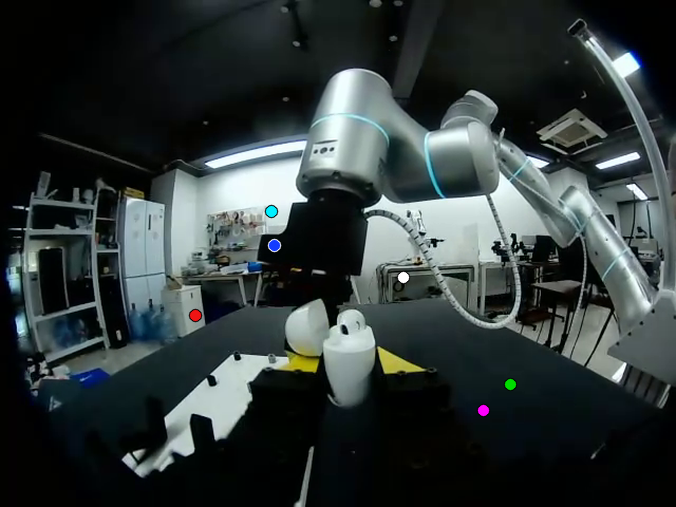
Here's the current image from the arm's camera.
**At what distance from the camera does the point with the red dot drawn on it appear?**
7.2 feet

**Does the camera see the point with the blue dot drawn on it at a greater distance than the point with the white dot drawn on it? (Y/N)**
N

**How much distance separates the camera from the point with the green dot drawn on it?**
0.6 feet

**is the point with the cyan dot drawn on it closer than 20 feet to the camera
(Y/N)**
Y

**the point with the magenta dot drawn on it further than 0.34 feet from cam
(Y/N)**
Y

